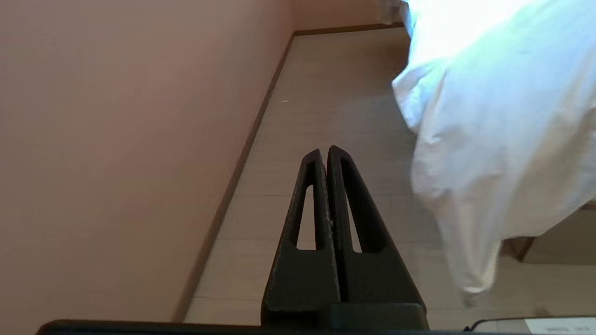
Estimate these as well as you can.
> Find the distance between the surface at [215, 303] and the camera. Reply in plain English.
The camera sees the surface at [215, 303] at a depth of 79.8 centimetres.
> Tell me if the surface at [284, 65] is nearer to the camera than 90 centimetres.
no
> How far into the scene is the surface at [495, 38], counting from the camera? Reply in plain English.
The depth of the surface at [495, 38] is 47.5 centimetres.
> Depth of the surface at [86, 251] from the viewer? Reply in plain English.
The depth of the surface at [86, 251] is 49.6 centimetres.
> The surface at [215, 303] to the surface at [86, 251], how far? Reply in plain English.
The direct distance between the surface at [215, 303] and the surface at [86, 251] works out to 39.4 centimetres.
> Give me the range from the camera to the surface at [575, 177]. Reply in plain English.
The distance from the camera to the surface at [575, 177] comes out to 41.4 centimetres.
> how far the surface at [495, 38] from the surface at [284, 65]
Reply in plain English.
The real-world distance between the surface at [495, 38] and the surface at [284, 65] is approximately 167.9 centimetres.
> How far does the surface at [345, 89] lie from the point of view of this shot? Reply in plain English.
From the lens, the surface at [345, 89] is about 164.8 centimetres away.
